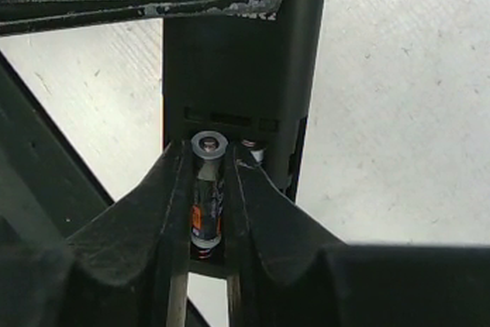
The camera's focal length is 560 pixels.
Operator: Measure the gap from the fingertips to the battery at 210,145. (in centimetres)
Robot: about 0.4 cm
